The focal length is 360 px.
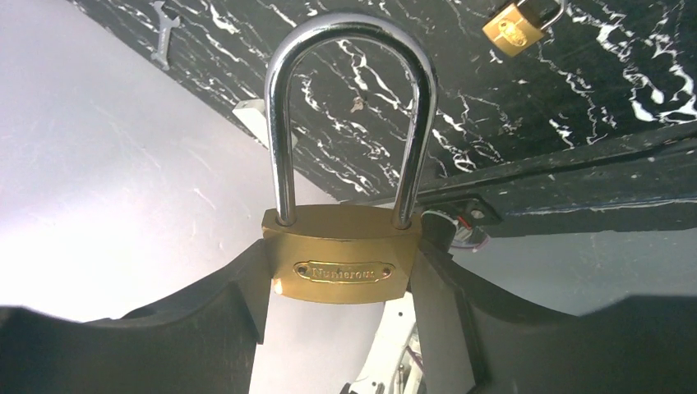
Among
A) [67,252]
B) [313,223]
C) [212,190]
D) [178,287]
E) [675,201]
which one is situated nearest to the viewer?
[313,223]

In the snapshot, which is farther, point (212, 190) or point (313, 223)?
point (212, 190)

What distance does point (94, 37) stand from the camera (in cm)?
65.1

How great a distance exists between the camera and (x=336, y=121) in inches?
20.43

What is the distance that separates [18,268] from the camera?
0.563 m

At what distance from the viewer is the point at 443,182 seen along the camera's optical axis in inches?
20.82

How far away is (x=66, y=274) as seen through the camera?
593 mm

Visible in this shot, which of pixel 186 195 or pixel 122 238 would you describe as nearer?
pixel 122 238

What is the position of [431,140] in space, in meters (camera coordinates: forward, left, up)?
(0.456, -0.105, 0.077)

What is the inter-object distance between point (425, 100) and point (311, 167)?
608mm

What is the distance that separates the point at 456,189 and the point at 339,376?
1.782 feet

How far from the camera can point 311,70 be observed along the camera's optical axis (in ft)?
1.471

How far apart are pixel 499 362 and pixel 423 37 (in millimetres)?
327

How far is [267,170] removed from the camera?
79.3cm

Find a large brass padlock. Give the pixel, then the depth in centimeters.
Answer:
[345,264], 13.2 centimeters

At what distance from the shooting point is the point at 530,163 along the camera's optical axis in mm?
411

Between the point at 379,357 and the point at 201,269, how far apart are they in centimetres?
38.6

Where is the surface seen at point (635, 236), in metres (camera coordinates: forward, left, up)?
(0.428, -0.348, -0.044)
